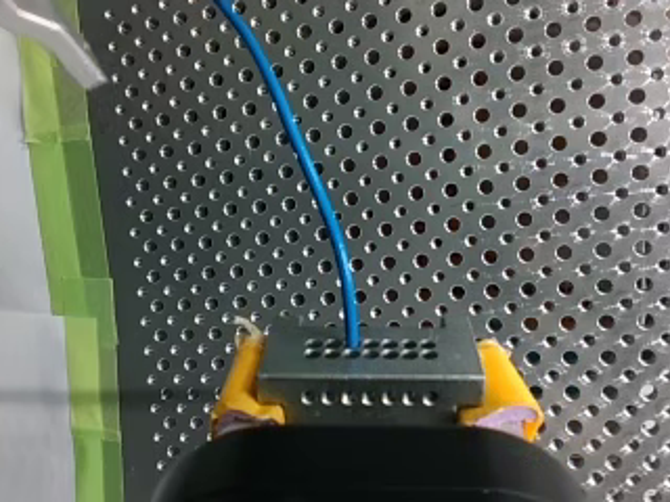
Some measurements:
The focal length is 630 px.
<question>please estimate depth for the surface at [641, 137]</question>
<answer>About 33.1 centimeters.</answer>
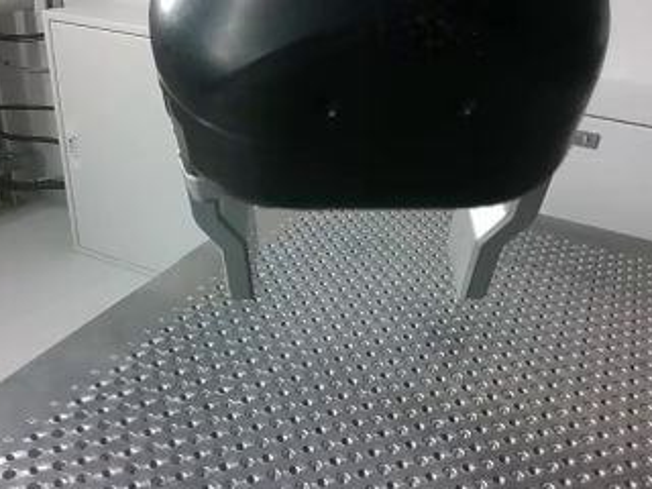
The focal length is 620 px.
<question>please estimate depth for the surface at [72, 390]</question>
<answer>About 44.0 centimeters.</answer>
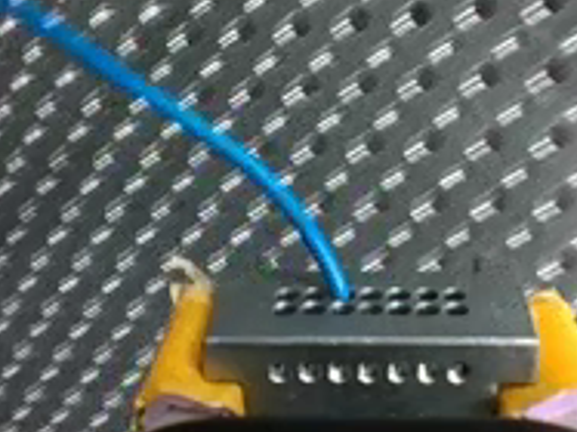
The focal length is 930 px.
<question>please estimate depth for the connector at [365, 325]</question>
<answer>About 11.4 centimeters.</answer>
